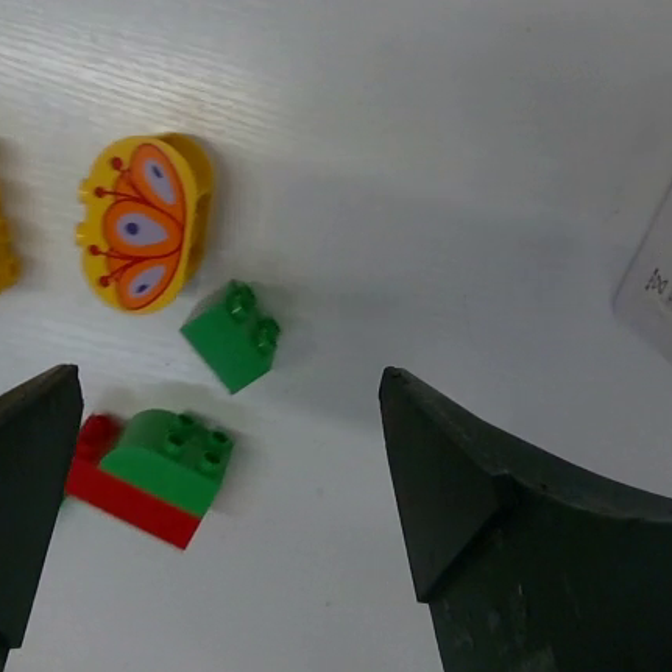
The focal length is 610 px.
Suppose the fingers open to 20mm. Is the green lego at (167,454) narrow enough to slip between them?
nope

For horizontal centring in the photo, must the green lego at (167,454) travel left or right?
right

